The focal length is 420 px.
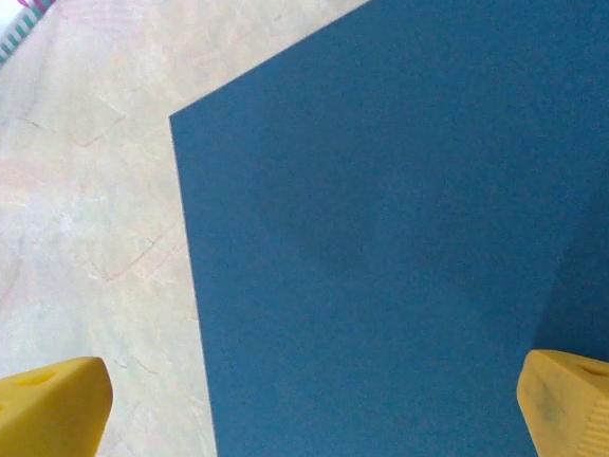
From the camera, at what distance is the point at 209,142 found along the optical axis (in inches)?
6.22

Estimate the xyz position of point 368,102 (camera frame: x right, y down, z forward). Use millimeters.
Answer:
(19, -37, 121)

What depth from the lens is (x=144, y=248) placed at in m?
0.179

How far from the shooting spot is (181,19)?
0.169 metres

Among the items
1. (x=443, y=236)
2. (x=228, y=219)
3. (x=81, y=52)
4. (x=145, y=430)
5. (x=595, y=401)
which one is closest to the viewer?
(x=595, y=401)

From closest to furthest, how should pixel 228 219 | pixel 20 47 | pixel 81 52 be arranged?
pixel 228 219, pixel 81 52, pixel 20 47

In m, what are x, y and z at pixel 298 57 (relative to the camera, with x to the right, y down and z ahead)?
(-0.002, -0.056, 0.135)

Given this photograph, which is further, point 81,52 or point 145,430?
point 81,52

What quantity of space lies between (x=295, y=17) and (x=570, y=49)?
8.3 centimetres

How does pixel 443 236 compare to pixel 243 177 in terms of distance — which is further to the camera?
pixel 243 177

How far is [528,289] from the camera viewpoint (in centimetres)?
9.6

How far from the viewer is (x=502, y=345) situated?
0.325ft

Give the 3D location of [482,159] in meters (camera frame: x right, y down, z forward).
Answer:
(0.044, -0.017, 0.102)

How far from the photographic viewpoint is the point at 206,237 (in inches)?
6.22

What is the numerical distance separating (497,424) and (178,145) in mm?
144

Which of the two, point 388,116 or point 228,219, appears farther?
point 228,219

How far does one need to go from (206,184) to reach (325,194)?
0.175 feet

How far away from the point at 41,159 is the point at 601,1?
26.2cm

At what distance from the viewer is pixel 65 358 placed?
216 mm

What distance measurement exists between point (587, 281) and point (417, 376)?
4.7 cm

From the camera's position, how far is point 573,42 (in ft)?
0.301

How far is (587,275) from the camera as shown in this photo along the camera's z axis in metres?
0.090

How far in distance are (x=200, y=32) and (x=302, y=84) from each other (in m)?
0.058
